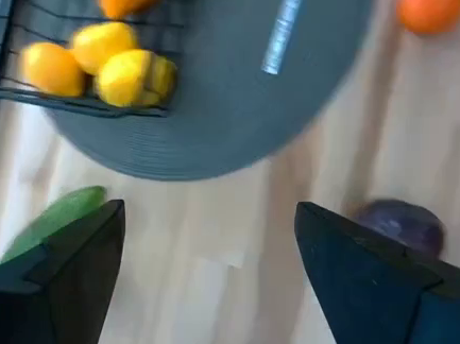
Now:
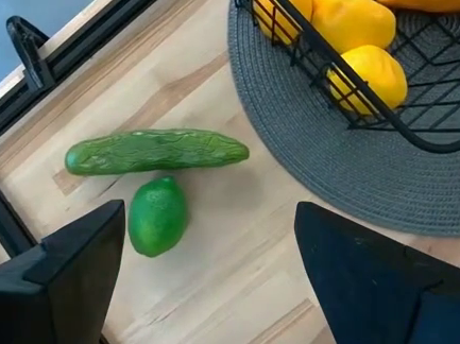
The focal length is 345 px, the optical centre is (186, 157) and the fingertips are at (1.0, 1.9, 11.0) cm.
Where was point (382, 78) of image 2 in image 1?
[143, 70]
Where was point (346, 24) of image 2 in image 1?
[96, 53]
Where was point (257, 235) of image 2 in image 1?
[161, 241]
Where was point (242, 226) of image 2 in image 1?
[147, 243]
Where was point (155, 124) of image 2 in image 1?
[46, 208]
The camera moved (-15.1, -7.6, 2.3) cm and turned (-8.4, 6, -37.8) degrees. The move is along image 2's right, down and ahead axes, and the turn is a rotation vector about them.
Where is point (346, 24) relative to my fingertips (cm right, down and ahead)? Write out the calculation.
Match in image 1: (96, 53)
Lens distortion: small
Without the rotation = (96, 53) rotated by (8.4, -6, 37.8) degrees = (160, -54)
Shift in x = 160 − 346 = -186 px
Pixels from centre = 160 − 186 = -26 px
Depth = (focal length × move right − pixels from centre × move ahead) / shift = (345 × (-15.1) − (-26) × 2.3) / (-186) = (-5209.5 − (-59.8)) / (-186) = -5149.7 / (-186) = 27.7 cm
Right of the camera ≈ 13.0 cm
Down from the camera ≈ -10.8 cm
Offset = (right, down, depth) − fingertips = (13.0, -10.8, 27.7) − (1.0, 1.9, 11.0) = (12.0, -12.7, 16.7) cm
If I closed now, would that point be between the fingertips? no
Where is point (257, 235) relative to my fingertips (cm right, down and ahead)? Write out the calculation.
Match in image 1: (161, 241)
Lens distortion: small
Without the rotation = (161, 241) rotated by (8.4, -6, 37.8) degrees = (97, 149)
Shift in x = 97 − 257 = -160 px
Pixels from centre = 97 − 186 = -89 px
Depth = (focal length × move right − pixels from centre × move ahead) / shift = (345 × (-15.1) − (-89) × 2.3) / (-160) = (-5209.5 − (-204.7)) / (-160) = -5004.8 / (-160) = 31.3 cm
Right of the camera = (x − centre x) × depth / focal length = (257 − 186) × 31.3 / 345 = 6.4 cm
Down from the camera = (y − centre y) × depth / focal length = (235 − 157) × 31.3 / 345 = 7.1 cm
Offset = (right, down, depth) − fingertips = (6.4, 7.1, 31.3) − (1.0, 1.9, 11.0) = (5.4, 5.2, 20.3) cm
If I closed now, would that point be between the fingertips? no
